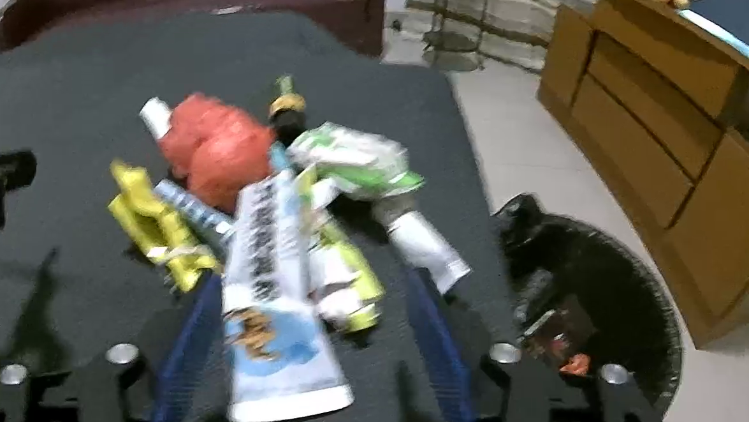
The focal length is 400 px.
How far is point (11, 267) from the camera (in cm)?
16.1
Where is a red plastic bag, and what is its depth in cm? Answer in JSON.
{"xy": [214, 145], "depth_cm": 19.2}
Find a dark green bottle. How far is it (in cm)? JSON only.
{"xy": [289, 105], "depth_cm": 25.9}
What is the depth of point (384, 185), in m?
0.184
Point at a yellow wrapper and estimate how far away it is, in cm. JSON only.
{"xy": [154, 220], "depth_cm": 17.5}
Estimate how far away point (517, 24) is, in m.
1.686
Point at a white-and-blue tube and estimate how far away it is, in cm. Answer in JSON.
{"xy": [279, 298], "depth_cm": 14.2}
